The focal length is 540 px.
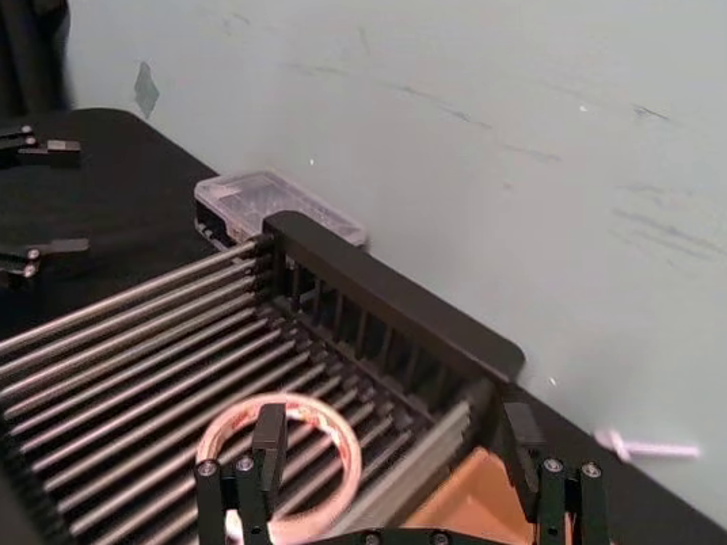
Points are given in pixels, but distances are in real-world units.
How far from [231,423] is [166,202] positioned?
0.327 metres

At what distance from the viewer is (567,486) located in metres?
0.152

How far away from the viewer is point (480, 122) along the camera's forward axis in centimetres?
37.1

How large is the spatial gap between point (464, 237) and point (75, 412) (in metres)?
0.293

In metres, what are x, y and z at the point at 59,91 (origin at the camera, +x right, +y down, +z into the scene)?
(-0.544, -0.324, 0.952)

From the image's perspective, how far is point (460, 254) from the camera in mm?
425

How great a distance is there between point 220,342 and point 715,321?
324mm

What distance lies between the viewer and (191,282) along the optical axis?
367 millimetres

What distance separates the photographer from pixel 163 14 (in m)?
0.621

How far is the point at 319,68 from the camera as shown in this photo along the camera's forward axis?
0.468m

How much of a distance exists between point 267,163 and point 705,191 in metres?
0.415

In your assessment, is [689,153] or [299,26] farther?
[299,26]

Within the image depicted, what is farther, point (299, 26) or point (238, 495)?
point (299, 26)

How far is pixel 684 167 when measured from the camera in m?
0.290

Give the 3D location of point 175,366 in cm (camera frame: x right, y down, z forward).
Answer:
(-12.9, 6.5, 37.2)

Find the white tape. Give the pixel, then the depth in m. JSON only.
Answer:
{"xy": [334, 427], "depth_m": 0.336}

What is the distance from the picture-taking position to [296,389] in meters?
0.375

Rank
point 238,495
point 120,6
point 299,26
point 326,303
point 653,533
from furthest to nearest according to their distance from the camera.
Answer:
1. point 120,6
2. point 299,26
3. point 326,303
4. point 653,533
5. point 238,495
